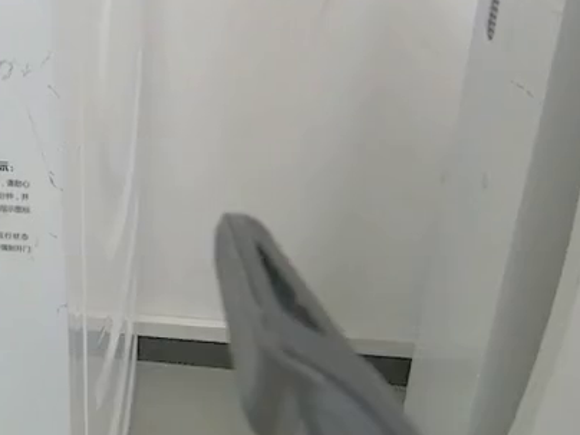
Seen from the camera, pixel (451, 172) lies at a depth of 701 mm.
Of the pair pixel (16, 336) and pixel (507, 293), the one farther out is pixel (507, 293).
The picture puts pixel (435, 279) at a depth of 739 mm.
